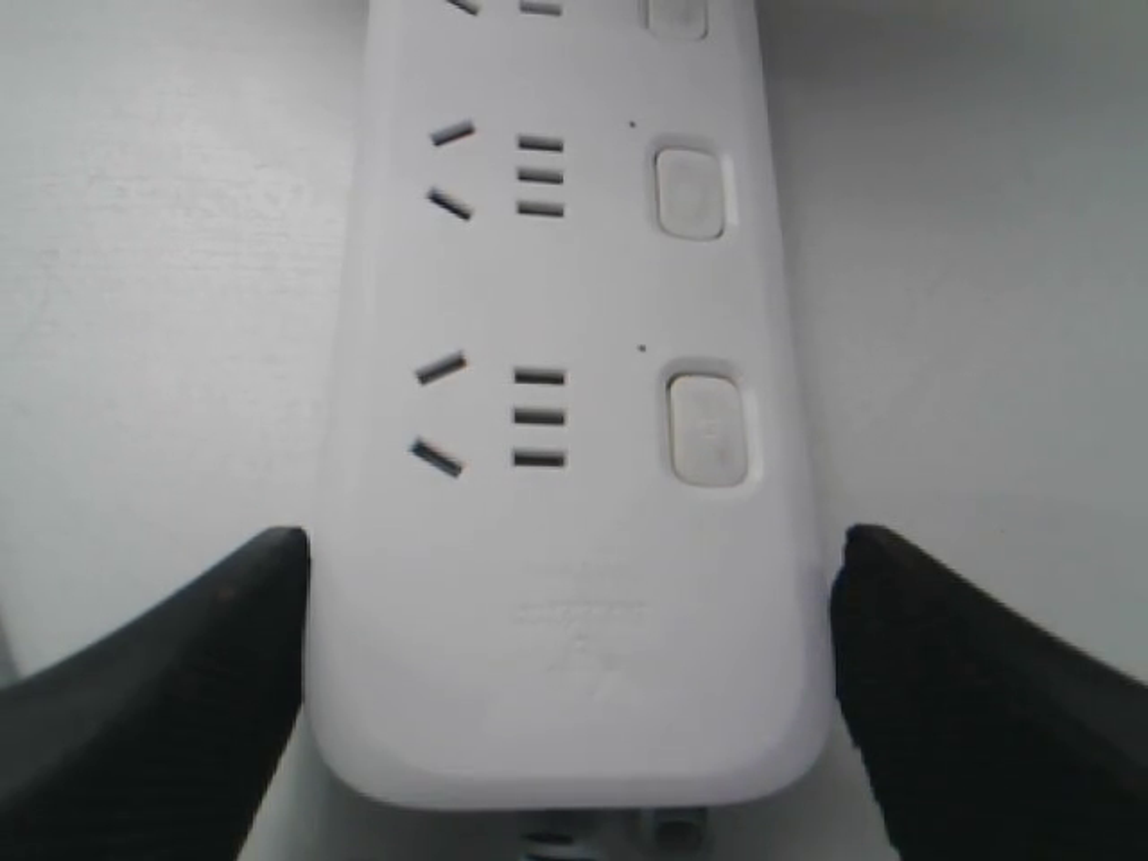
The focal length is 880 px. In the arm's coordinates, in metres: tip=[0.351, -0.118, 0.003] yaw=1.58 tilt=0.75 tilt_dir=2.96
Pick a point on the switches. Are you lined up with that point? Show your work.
Switches: at (707, 427)
Where the gripper would land if lowered straight down: (582, 625)
Gap right in the image ≈ 0.016 m
Gap up in the image ≈ 0.026 m
Image right, in the arm's axes = (cos(yaw), sin(yaw)) = (cos(1.58), sin(1.58)) = (-0.009, 1.000)
Image up, in the arm's axes = (-sin(yaw), cos(yaw)) = (-1.000, -0.009)
Move = gap right × image right + gap up × image up = 0.016 × (-0.009, 1.000) + 0.026 × (-1.000, -0.009) = (-0.026, 0.016) m
Goal = tip + move = (0.351, -0.118) + (-0.026, 0.016) = (0.325, -0.102) m
Length of the move = √((-0.026)² + 0.016²) = 0.031 m
Lined up (within 0.02 m)? 0.031 ≥ 0.02, so no
